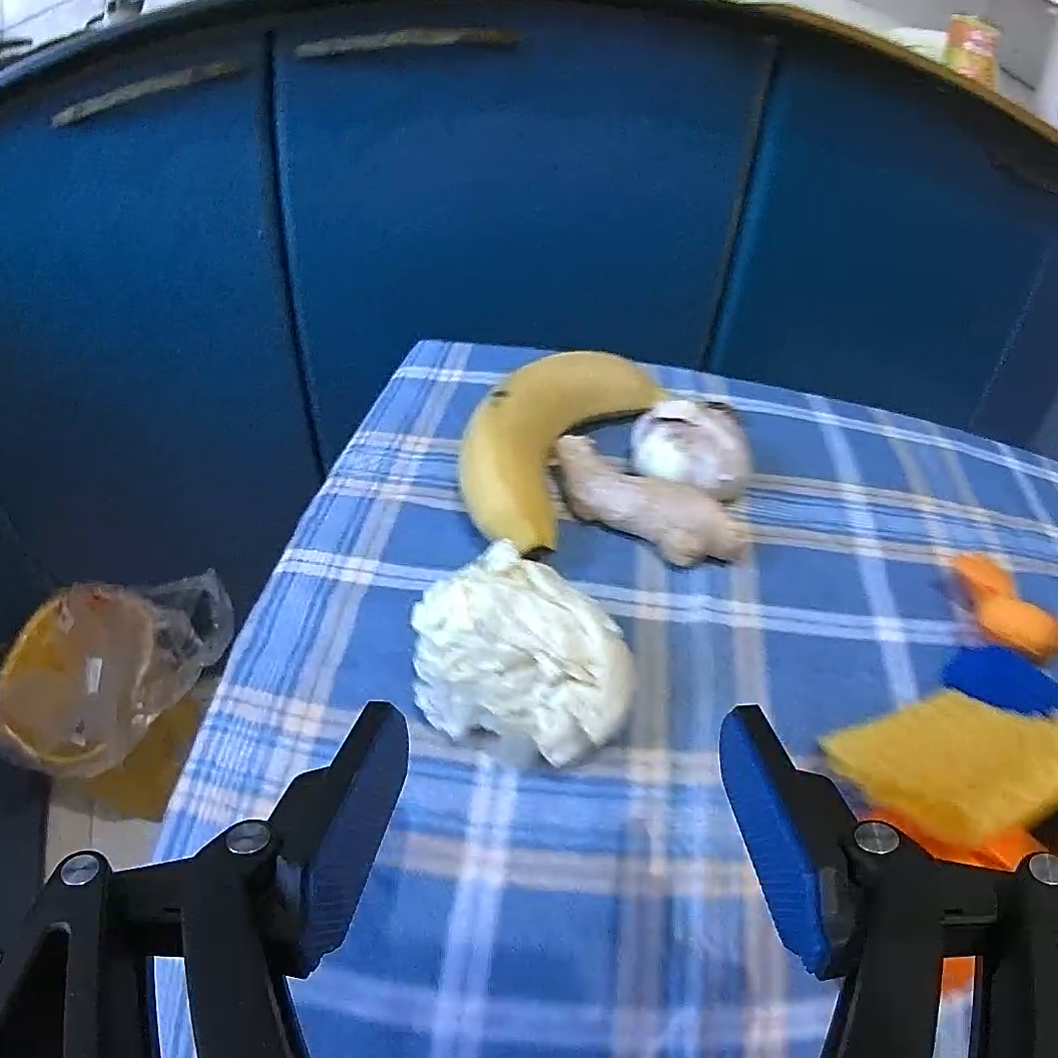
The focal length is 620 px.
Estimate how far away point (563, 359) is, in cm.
29.3
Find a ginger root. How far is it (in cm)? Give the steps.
Pixel: (691, 526)
Endpoints: (558, 464), (742, 555)
Apparent span = sqrt((742 - 558)^2 + (555 - 464)^2) = 205 px
Physical span: about 8.7 cm
Depth = focal length * physical span / apparent span = 620 * 8.7 / 205 = 26.3 cm
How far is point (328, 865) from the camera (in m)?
0.07
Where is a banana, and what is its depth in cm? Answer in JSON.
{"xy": [508, 441], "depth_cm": 24.9}
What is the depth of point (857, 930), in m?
0.06
